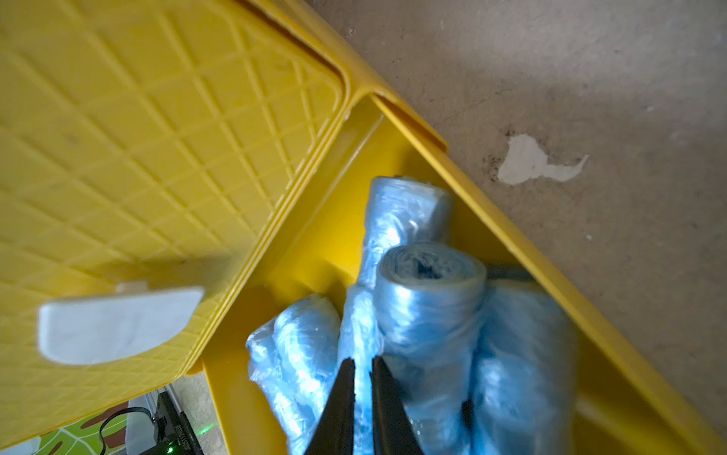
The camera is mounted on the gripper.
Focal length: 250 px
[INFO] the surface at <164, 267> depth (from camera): 7.4 centimetres
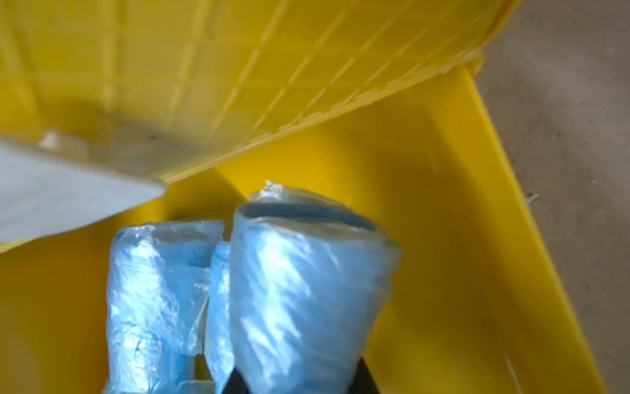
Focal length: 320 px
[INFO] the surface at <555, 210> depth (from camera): 14.1 centimetres
